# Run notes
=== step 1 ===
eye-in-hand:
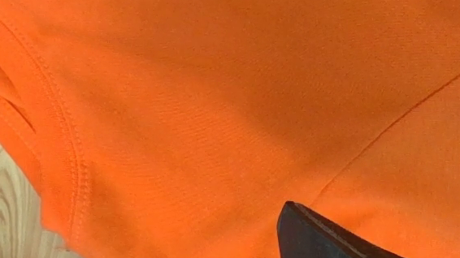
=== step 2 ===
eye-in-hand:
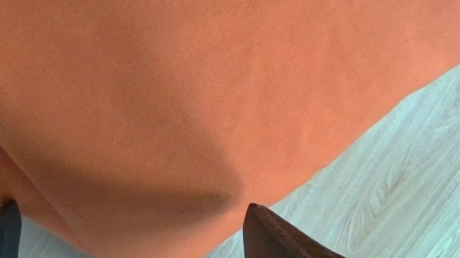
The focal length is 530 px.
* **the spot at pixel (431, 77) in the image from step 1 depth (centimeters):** 19.4
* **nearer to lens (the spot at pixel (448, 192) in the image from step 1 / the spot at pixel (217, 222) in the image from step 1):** spot at pixel (448, 192) in the image from step 1
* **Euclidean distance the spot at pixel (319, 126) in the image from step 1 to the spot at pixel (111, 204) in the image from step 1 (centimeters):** 11.1
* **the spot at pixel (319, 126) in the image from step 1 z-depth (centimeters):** 21.4
